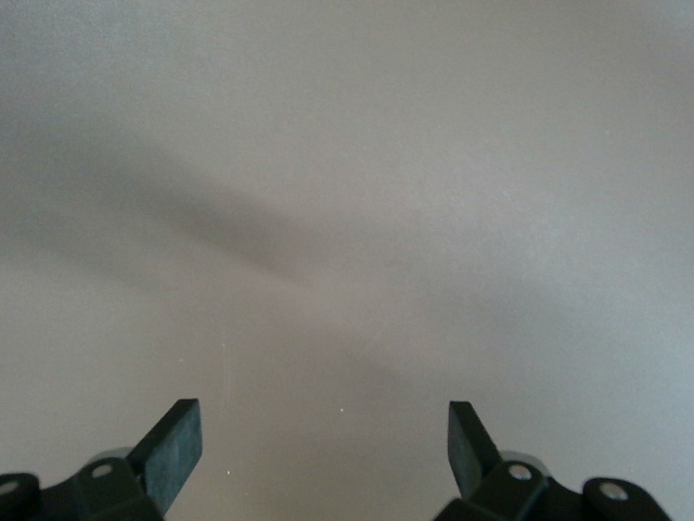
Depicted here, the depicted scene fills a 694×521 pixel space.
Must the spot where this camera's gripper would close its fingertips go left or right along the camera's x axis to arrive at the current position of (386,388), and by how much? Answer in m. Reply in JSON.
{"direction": "right", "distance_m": 0.036}

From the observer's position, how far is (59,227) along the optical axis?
24.0 cm

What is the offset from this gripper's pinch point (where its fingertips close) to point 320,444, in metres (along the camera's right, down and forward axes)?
(-0.012, 0.070, 0.144)

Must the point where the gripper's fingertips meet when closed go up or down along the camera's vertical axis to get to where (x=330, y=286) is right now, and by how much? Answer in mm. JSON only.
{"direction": "up", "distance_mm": 49}

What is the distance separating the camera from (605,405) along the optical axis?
1.088 feet

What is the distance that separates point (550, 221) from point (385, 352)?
0.462ft

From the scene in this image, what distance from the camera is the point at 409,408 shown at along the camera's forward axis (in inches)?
12.14

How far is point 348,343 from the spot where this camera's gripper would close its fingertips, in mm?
122

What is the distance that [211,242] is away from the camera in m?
0.254

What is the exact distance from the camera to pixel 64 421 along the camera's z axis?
0.908ft

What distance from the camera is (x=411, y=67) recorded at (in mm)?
238

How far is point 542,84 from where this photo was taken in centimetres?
25.0

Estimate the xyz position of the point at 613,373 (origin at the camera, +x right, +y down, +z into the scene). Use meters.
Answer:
(0.204, 0.084, 0.323)

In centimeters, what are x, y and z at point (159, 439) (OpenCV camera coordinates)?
(-5.5, 5.0, 12.1)

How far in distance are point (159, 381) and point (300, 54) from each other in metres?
0.221

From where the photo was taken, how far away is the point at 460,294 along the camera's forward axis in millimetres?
286

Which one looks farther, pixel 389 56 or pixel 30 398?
pixel 30 398

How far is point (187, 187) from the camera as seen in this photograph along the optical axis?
24.2 cm

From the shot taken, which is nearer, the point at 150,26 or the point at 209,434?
the point at 150,26

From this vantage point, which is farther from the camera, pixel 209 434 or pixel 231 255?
pixel 209 434

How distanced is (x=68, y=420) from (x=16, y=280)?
3.92 inches

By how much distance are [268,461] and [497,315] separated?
0.197 metres

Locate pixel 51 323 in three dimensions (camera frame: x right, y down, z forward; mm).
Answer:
(-184, 36, 256)

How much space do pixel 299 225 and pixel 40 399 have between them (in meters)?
0.204

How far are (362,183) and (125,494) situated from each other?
19.9cm
